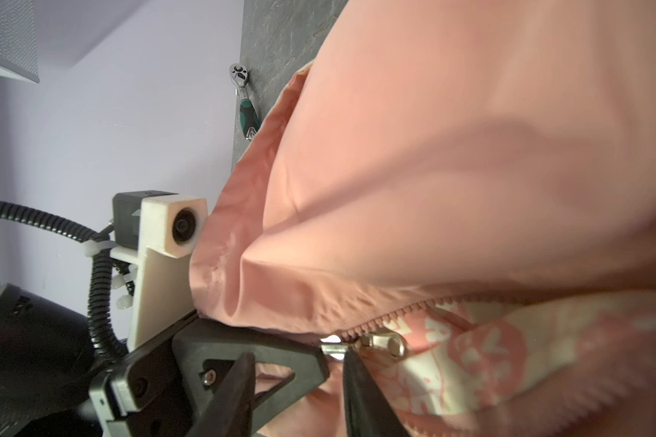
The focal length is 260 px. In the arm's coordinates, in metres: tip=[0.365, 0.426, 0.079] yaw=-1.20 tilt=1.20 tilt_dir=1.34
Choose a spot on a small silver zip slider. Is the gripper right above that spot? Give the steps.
Small silver zip slider: at (383, 343)
Going straight down, the gripper lands at: (368, 348)
Error right in the image ~ 0.006 m
Error up in the image ~ 0.003 m
Image right, in the arm's axes = (cos(yaw), sin(yaw)) = (cos(-1.20), sin(-1.20)) = (0.362, -0.932)
Image up, in the arm's axes = (-sin(yaw), cos(yaw)) = (0.932, 0.362)
Move = error right * image right + error up * image up = 0.006 * (0.362, -0.932) + 0.003 * (0.932, 0.362) = (0.005, -0.005) m
Target = tip + move = (0.365, 0.426) + (0.005, -0.005) = (0.370, 0.421) m
Distance to move = sqrt(0.005**2 + (-0.005)**2) = 0.007 m
Lined up (within 0.02 m)? 0.007 < 0.02, so yes
